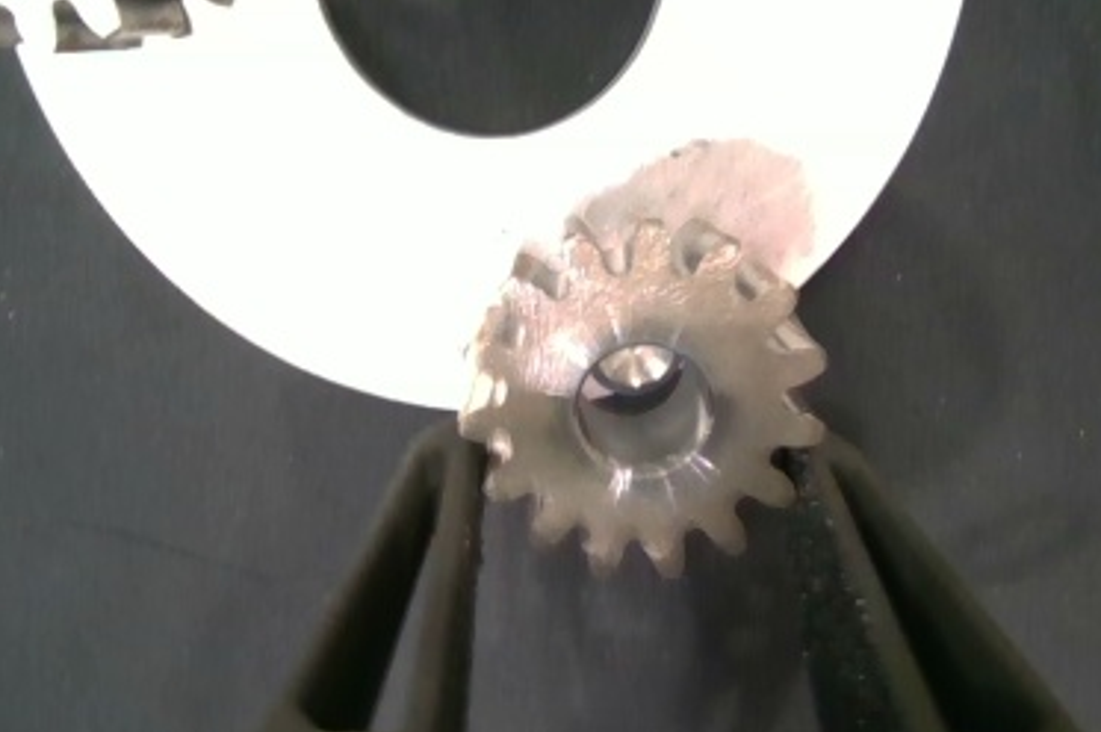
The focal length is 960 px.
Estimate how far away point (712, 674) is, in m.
0.200
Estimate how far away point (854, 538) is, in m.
0.100
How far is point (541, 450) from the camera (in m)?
0.118
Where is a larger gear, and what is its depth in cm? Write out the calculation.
Position in the image: (677, 314)
Endpoints: (580, 526), (724, 238)
Apparent size = √((724 − 580)² + (526 − 238)²) = 322 px
Physical size ≈ 3.9 cm
Distance = focal length × physical size ÷ apparent size = 960 × 3.9 ÷ 322 = 11.6 cm
